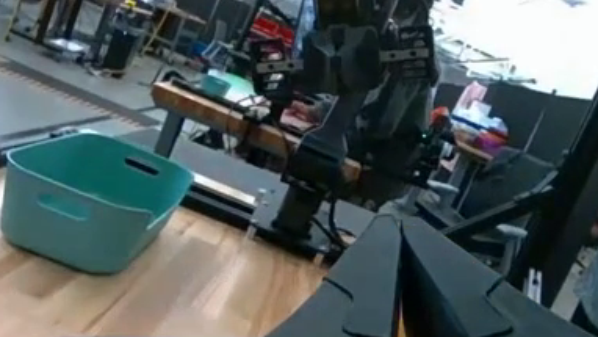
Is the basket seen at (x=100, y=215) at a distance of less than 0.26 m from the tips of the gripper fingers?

nope

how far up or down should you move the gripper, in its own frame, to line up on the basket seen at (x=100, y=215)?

down 0.157 m

